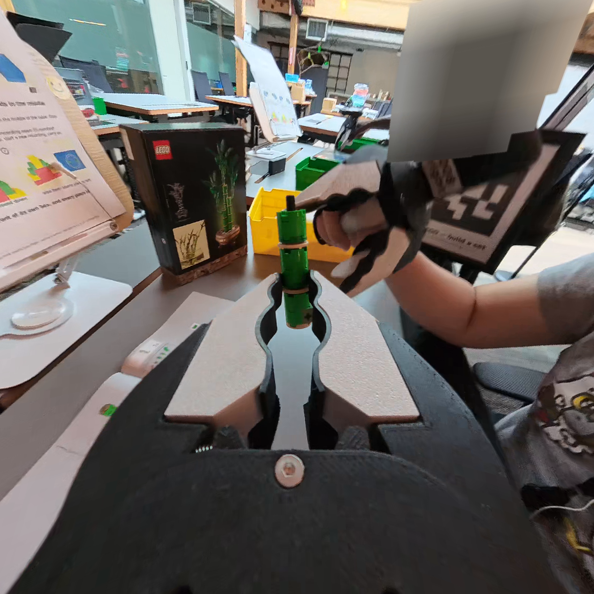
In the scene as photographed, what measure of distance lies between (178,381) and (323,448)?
0.943 feet

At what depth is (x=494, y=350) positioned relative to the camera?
1.497 metres

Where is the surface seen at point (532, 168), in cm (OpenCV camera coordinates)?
(46.8, -25.6, 49.6)

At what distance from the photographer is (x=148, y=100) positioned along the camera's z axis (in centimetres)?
233.1

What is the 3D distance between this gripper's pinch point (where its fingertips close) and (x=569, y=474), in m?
0.386

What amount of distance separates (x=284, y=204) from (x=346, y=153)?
2.745ft

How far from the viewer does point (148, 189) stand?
0.388 metres

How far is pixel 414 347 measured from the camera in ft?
1.392

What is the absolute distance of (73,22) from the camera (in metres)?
3.440

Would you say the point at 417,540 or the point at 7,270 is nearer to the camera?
the point at 417,540

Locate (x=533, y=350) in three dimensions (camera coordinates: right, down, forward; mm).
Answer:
(1450, 329, 1528)

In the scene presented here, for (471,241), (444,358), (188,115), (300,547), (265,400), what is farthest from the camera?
(188,115)

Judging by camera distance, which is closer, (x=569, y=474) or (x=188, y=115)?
(x=569, y=474)

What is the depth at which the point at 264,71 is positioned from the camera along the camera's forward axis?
1239 mm

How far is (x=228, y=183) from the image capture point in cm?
48.0

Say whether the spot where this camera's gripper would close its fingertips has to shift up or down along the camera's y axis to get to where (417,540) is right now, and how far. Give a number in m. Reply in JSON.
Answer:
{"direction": "down", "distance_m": 0.055}

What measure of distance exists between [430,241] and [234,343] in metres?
0.744

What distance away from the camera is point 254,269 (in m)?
0.572

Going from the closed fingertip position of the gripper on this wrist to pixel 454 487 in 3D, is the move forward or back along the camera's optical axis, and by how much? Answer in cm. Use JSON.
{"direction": "back", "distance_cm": 10.2}

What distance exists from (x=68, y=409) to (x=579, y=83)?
1.111m

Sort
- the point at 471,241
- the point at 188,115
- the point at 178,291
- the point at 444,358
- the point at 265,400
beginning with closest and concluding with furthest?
the point at 265,400, the point at 444,358, the point at 178,291, the point at 471,241, the point at 188,115

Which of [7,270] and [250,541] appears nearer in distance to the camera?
[250,541]

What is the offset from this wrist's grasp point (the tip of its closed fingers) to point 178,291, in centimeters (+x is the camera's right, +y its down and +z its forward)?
(-23.1, 0.4, 33.4)

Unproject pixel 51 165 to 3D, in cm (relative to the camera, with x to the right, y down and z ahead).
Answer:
(-31.3, -16.7, 31.8)

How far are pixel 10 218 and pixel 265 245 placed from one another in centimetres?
41.0

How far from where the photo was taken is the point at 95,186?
14.42 inches

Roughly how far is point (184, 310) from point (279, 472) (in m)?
0.446
